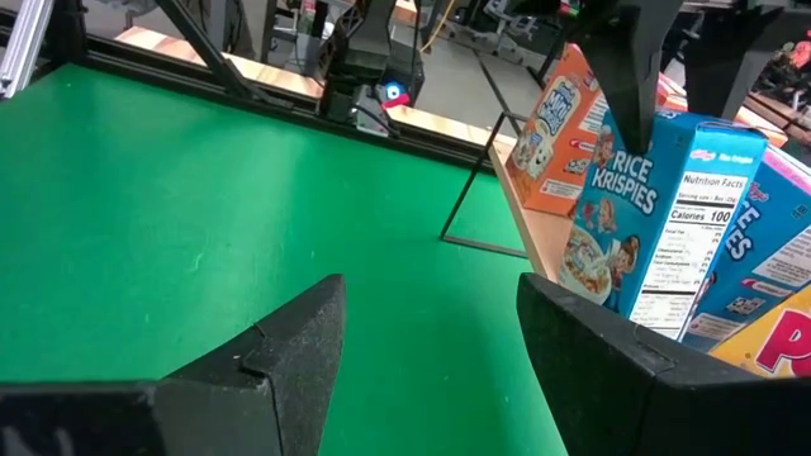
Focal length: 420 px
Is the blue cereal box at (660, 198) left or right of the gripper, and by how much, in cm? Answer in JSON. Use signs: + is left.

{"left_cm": -11.9}

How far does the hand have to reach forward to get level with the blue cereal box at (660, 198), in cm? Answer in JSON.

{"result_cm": 10.5}

